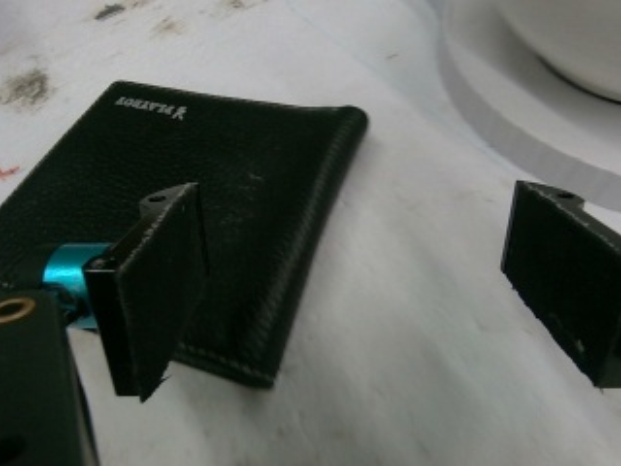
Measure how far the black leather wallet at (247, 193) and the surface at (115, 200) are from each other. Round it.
About 5 centimetres.
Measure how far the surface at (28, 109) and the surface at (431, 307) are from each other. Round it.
About 20 centimetres.
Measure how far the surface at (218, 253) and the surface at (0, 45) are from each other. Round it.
About 21 centimetres.
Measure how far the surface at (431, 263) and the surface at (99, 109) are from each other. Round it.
About 14 centimetres.
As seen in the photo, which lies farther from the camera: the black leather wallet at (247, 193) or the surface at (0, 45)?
The surface at (0, 45).
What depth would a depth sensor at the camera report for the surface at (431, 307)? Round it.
About 12 centimetres.
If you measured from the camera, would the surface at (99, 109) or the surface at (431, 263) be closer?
The surface at (431, 263).
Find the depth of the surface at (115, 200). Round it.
About 14 centimetres.
